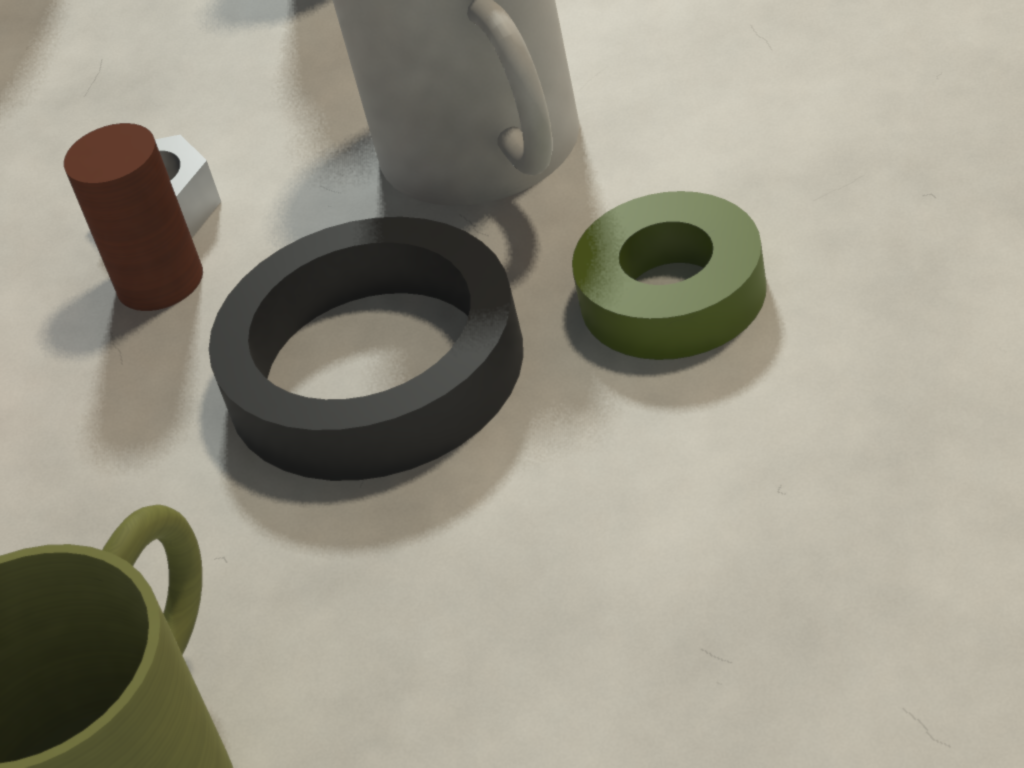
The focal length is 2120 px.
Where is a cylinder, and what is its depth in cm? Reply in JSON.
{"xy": [134, 216], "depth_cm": 73.8}
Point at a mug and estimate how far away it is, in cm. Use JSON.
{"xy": [462, 94], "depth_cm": 74.3}
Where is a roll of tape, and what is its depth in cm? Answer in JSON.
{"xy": [681, 305], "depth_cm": 69.1}
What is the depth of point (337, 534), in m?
0.672
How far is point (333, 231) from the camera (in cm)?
74.3
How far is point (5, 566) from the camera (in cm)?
58.4
